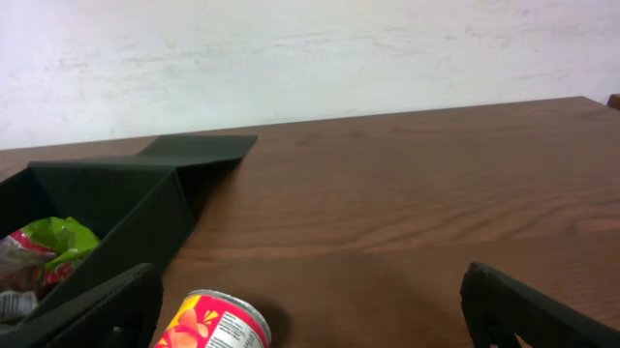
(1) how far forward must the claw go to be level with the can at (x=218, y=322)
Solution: 6.3 cm
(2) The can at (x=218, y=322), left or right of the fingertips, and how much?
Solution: left 5.4 cm
